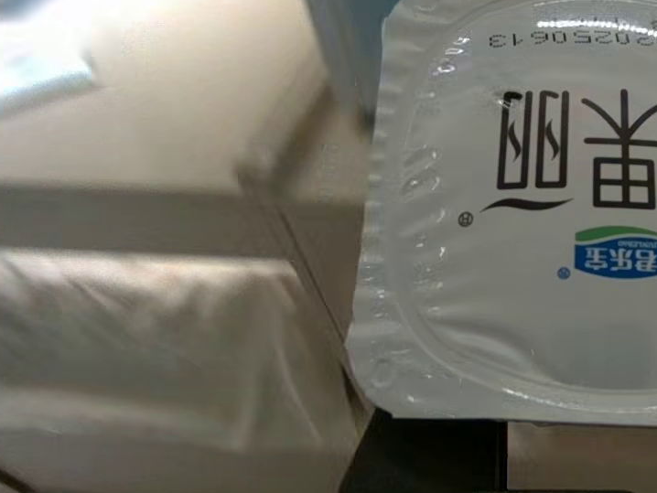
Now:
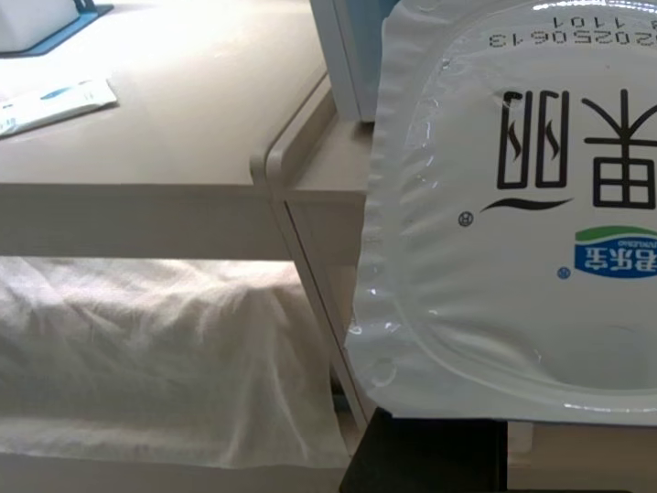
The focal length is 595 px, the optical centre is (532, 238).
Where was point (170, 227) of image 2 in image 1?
[158, 231]
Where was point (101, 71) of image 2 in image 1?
[78, 41]
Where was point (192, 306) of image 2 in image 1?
[196, 288]
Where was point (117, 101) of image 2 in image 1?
[97, 80]
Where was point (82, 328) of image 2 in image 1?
[86, 305]
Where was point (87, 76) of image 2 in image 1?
[63, 46]
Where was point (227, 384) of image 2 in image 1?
[235, 367]
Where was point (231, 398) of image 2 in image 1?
[240, 381]
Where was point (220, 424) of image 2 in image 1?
[231, 406]
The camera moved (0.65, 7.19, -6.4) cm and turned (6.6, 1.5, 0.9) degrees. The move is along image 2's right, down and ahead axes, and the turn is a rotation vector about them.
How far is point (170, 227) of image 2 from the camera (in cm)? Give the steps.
Match in image 1: (158, 231)
Lens distortion: small
With the camera's turn undone = (158, 231) rotated by (-6.6, -1.5, -0.9) degrees = (134, 306)
Parallax in y = 306 − 227 = 79 px
Pixels from centre = 306 − 238 = 68 px
Depth = (focal length × move down − pixels from centre × move ahead) / parallax = (595 × 7.19 − 68 × (-6.4)) / 79 = (4278.05 − (-435.2)) / 79 = 4713.25 / 79 = 59.7 cm
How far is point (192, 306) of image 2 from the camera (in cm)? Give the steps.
Match in image 1: (196, 288)
Lens distortion: small
With the camera's turn undone = (196, 288) rotated by (-6.6, -1.5, -0.9) degrees = (170, 365)
Parallax in y = 365 − 306 = 59 px
Pixels from centre = 365 − 238 = 127 px
Depth = (focal length × move down − pixels from centre × move ahead) / parallax = (595 × 7.19 − 127 × (-6.4)) / 59 = (4278.05 − (-812.8)) / 59 = 5090.85 / 59 = 86.3 cm
